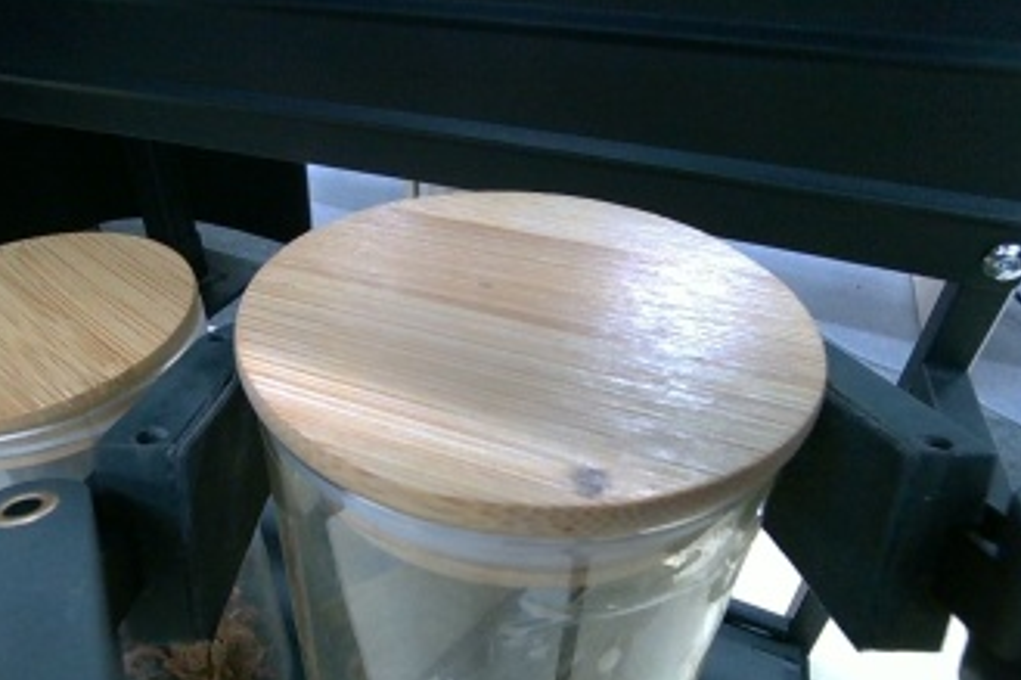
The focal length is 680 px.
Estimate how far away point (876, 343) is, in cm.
147.8
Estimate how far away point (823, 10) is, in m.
0.136
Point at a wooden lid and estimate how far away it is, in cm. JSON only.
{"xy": [35, 327], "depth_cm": 13.6}
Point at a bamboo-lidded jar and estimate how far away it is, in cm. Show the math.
Pixel: (535, 367)
Endpoints: (271, 439), (802, 439)
Size in pixels = 802 - 271 = 531 px
Physical size ≈ 4.5 cm
Distance = focal length × physical size / size in pixels = 680 × 4.5 / 531 = 5.8 cm
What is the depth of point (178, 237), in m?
1.448
